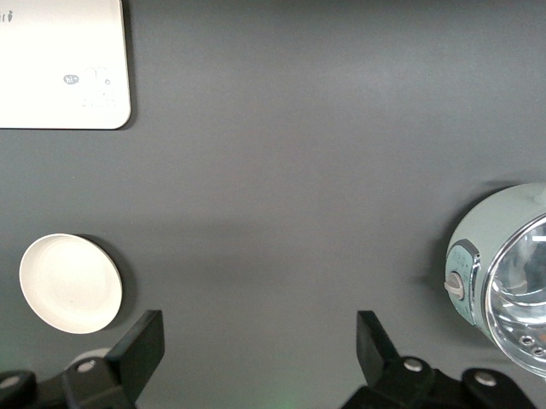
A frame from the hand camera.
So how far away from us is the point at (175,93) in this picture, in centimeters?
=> Roughly 52.8 centimeters.
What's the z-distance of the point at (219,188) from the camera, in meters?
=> Close to 0.556 meters.
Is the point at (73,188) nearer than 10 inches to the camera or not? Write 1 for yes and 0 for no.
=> 0
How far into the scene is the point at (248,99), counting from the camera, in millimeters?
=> The depth is 518 millimeters.
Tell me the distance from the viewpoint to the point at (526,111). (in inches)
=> 18.9 inches, roughly.
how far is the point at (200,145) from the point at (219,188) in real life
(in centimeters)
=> Around 7.8 centimeters, point to point.
